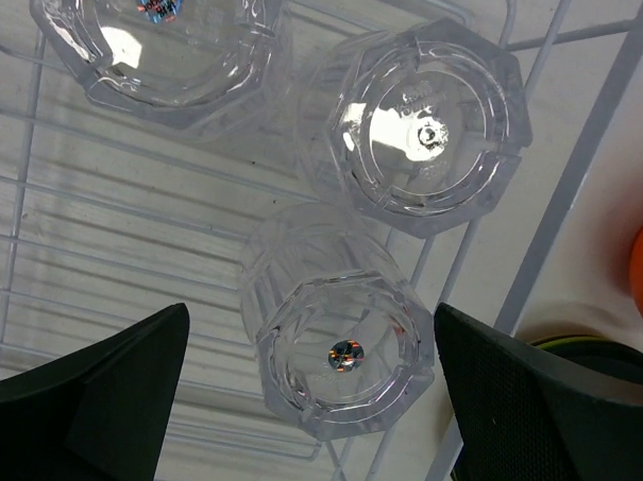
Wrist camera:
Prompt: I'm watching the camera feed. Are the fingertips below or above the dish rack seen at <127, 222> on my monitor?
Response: Below

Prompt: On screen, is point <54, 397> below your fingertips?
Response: Yes

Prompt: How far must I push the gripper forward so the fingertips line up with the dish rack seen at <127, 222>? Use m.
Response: 0.077 m

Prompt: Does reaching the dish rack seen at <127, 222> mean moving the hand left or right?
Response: Left

